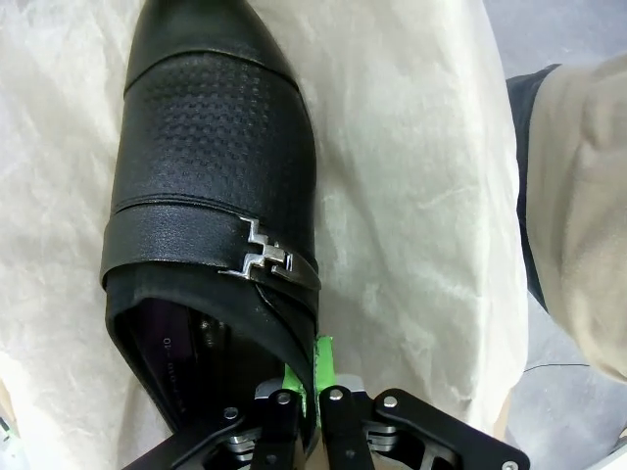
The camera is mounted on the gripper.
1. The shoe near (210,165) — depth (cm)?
10.8 centimetres
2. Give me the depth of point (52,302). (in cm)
15.0 centimetres
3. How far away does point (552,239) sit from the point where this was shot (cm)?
28.6 centimetres
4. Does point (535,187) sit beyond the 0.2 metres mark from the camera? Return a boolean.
true
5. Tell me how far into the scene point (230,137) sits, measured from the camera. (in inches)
4.5 inches
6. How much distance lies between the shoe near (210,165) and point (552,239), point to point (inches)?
12.5 inches
